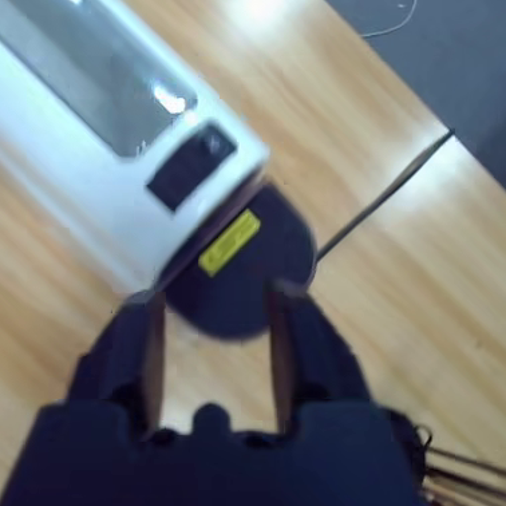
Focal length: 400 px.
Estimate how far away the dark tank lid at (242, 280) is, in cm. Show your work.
Actual span ≈ 9.7 cm
Endpoints: (197, 328), (302, 219)
Span in pixels = √((302 − 197)² + (328 − 219)²) = 151 px
Depth = focal length × actual span ÷ span in pixels = 400 × 9.7 ÷ 151 = 25.7 cm
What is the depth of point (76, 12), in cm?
19.1
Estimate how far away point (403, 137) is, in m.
0.472
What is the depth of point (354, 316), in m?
0.437
